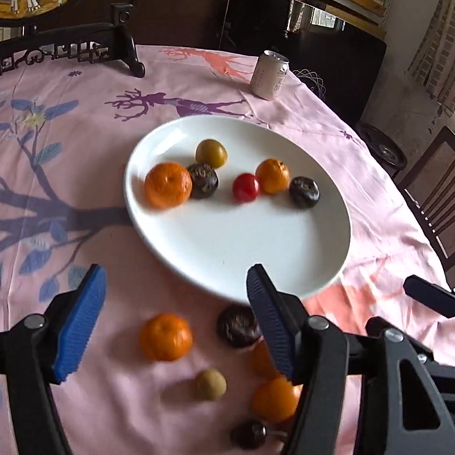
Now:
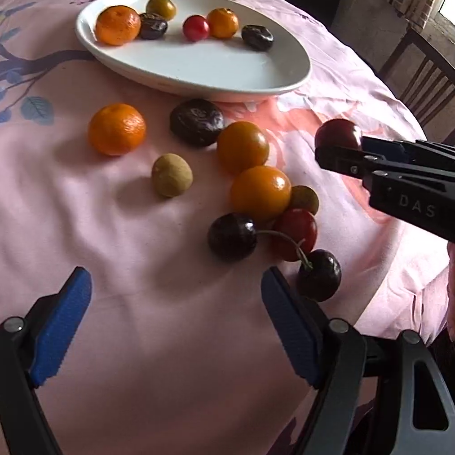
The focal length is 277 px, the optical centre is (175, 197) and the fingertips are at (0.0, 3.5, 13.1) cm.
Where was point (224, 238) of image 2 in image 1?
[242, 440]
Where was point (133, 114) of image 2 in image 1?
[182, 330]
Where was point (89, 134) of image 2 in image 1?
[140, 341]
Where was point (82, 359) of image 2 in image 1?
out of view
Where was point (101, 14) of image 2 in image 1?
[151, 173]
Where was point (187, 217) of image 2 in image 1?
[216, 414]
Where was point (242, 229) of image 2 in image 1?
[256, 434]
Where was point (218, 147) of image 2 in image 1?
[253, 352]
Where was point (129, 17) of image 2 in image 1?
[180, 183]
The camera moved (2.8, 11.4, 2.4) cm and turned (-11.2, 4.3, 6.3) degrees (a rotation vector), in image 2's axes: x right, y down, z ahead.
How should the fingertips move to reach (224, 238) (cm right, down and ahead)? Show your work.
Match in image 1: (242, 440)
Lens distortion: too large to triangulate
Depth by eye: about 14.1 cm
Right of the camera = (x - centre x) * depth / focal length = (224 - 175) * 14.1 / 277 = 2.5 cm
Down from the camera = (y - centre y) * depth / focal length = (238 - 197) * 14.1 / 277 = 2.1 cm
Offset = (right, down, depth) - fingertips = (2.5, 2.1, 14.1) - (0.0, 3.5, 13.1) = (2.5, -1.4, 1.0) cm
Between the fingers? maybe
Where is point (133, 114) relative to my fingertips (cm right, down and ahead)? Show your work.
Match in image 1: (182, 330)
Lens distortion: too large to triangulate
Depth by eye: about 17.1 cm
Right of the camera: about -2.7 cm
Down from the camera: about -5.3 cm
Offset = (right, down, depth) - fingertips = (-2.7, -5.3, 17.1) - (0.0, 3.5, 13.1) = (-2.7, -8.8, 4.0) cm
Between the fingers? no
